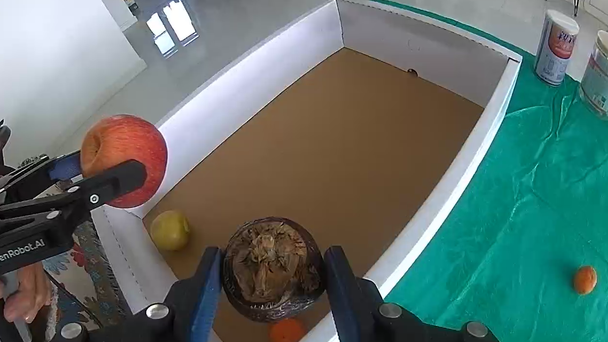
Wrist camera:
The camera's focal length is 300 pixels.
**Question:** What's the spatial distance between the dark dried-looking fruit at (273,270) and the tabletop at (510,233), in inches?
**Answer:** 11.5

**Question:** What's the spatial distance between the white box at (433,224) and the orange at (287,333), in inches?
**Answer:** 6.0

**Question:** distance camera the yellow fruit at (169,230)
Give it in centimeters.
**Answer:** 31.6

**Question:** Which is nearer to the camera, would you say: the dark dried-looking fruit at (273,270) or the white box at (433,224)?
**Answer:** dark dried-looking fruit

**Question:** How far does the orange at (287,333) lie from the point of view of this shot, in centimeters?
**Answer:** 23.5

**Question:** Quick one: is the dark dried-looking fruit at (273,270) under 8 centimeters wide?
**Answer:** Yep

